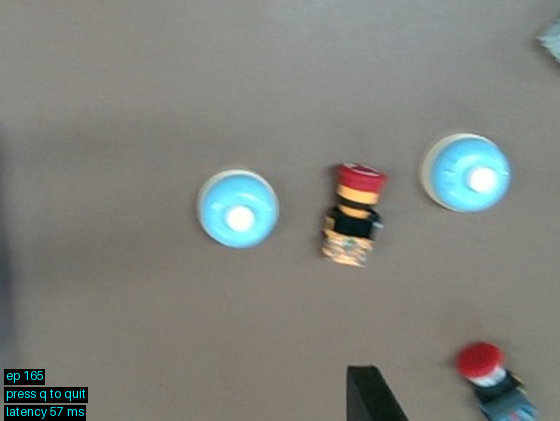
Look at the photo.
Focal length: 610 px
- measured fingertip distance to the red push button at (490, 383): 44 centimetres
